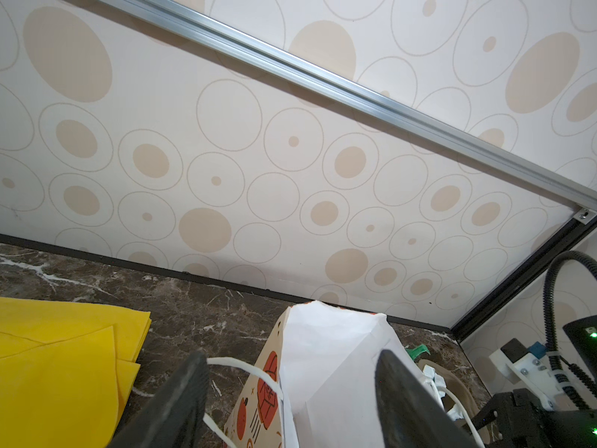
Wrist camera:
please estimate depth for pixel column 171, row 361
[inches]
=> Approx. 15.5 in.
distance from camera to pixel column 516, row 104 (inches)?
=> Approx. 17.0 in.
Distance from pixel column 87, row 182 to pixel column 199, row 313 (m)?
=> Approx. 0.299 m.
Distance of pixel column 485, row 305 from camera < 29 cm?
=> No.
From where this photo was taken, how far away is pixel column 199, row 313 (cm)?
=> Approx. 47.6 cm.
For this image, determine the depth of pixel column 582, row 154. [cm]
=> Approx. 49.9 cm.
